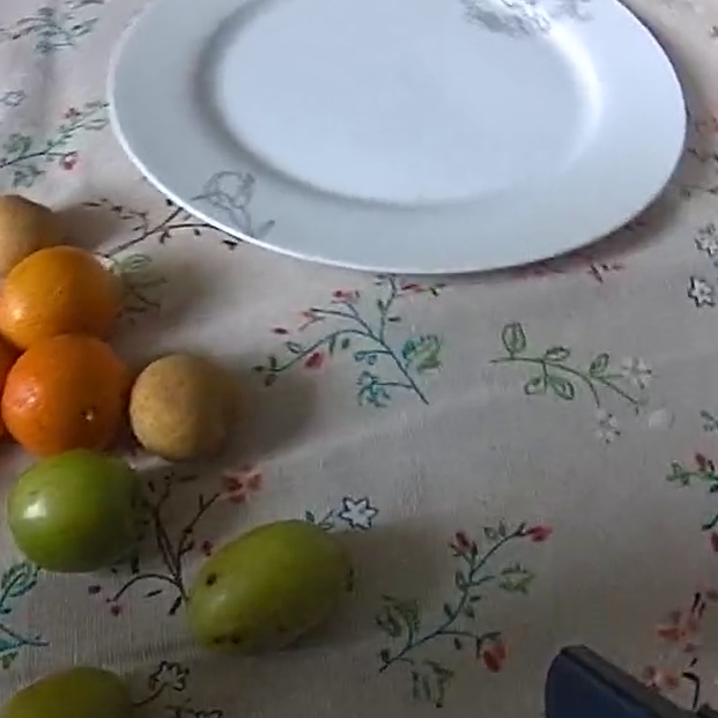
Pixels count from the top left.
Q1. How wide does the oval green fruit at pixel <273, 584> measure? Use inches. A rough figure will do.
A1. I'd estimate 1 in.

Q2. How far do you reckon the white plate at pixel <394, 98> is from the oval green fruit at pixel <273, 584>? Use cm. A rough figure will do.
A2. Close to 19 cm.

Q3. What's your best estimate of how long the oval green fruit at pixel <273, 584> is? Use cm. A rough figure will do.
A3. It comes to about 4 cm.

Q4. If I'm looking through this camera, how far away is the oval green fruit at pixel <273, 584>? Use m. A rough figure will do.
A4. Maybe 0.18 m.

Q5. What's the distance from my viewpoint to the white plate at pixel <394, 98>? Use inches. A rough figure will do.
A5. About 11 in from the camera.

